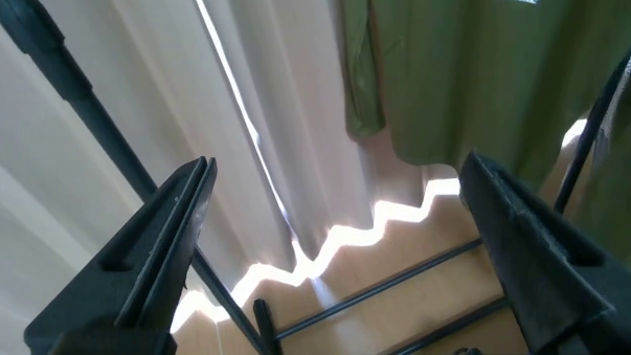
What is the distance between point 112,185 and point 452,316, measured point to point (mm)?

approx. 737 millimeters

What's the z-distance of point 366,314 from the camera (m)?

approx. 0.784 meters

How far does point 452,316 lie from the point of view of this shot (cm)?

approx. 75.7 centimeters

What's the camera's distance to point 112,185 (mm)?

approx. 555 millimeters

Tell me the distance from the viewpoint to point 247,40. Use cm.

approx. 51.6 centimeters

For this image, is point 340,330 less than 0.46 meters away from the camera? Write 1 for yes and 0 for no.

0

